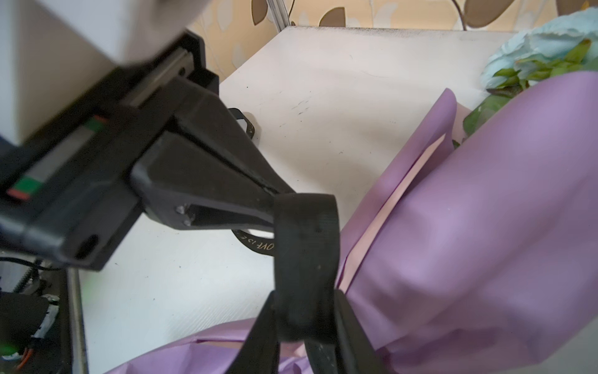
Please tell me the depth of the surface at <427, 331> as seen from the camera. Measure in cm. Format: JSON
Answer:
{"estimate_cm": 13.1}
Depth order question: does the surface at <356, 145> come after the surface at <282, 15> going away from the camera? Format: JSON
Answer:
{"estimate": false}
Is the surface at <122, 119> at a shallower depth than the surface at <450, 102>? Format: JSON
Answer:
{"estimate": true}
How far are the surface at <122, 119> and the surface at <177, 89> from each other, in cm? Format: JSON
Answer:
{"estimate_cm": 2.2}
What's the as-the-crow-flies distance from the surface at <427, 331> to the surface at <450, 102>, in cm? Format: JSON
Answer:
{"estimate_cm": 17.6}
